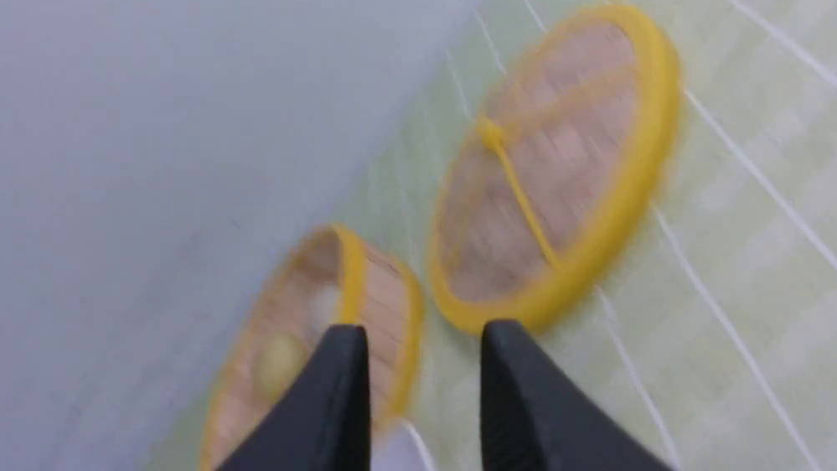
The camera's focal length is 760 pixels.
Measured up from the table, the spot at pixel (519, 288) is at 0.6 in.
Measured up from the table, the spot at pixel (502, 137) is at 1.5 in.
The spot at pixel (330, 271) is 1.5 in above the table.
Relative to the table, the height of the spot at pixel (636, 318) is 0.0 in.
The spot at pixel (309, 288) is 1.6 in above the table.
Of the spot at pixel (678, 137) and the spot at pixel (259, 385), the spot at pixel (259, 385) is higher.
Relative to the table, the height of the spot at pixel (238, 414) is 1.9 in.
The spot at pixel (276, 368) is 1.6 in above the table.
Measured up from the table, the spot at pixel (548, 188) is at 1.0 in.
